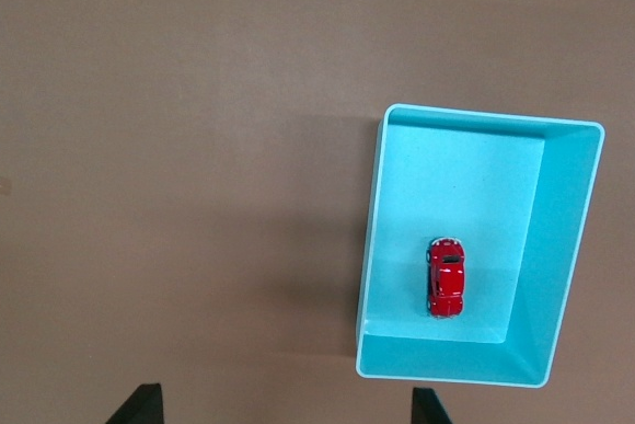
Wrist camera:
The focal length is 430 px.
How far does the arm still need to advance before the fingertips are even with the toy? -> 376 millimetres
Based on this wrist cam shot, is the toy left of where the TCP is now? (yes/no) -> no
